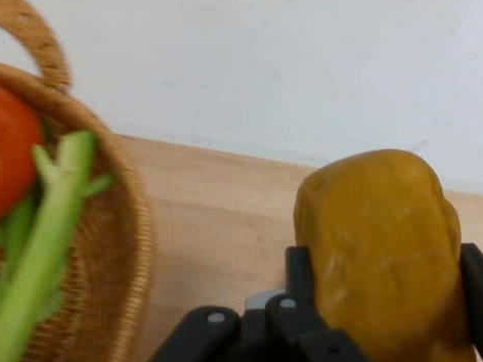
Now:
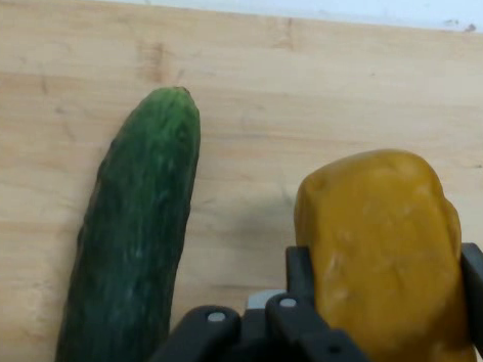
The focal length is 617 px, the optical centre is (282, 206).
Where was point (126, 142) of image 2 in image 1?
hidden
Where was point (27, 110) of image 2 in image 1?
[236, 239]
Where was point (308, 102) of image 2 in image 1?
hidden
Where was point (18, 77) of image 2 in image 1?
[231, 214]
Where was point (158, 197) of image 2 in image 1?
hidden
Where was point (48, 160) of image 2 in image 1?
[250, 275]
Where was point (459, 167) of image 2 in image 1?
out of view
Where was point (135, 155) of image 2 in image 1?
hidden
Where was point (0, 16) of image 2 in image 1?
[220, 170]
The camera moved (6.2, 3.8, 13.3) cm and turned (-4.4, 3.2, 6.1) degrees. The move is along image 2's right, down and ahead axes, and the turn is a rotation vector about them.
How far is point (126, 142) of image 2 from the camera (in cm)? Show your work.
Match in image 1: hidden, so can't triangulate
Estimated depth ~ 25.0 cm
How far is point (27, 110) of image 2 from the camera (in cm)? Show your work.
Match in image 1: (236, 239)
Lens distortion: small
Without the rotation = (236, 239) rotated by (4.4, -3.2, -6.1) degrees = (203, 198)
Disparity in x = 203 - 27 = 176 px
Pixels from centre = 203 - 282 = -79 px
Depth = (focal length * move right - pixels from centre * move ahead) / disparity = (617 * 6.2 - (-79) * 13.3) / 176 = (3825.4 - (-1050.7)) / 176 = 4876.1 / 176 = 27.7 cm
